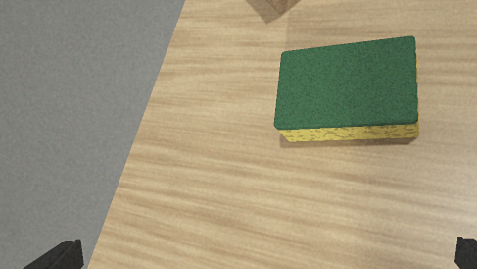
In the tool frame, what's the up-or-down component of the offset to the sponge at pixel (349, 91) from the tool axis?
A correction of 0.026 m up.
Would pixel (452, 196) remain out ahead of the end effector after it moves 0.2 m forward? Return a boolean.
false
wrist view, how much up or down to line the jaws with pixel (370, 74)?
Moving 0.037 m up aligns it.
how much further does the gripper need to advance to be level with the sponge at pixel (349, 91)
The sponge at pixel (349, 91): 0.135 m.
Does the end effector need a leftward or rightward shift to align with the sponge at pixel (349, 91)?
Hmm, right.
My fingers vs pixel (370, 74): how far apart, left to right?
Roughly 0.060 m to the right for pixel (370, 74).
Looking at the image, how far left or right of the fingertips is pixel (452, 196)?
My estimate is 0.103 m to the right.
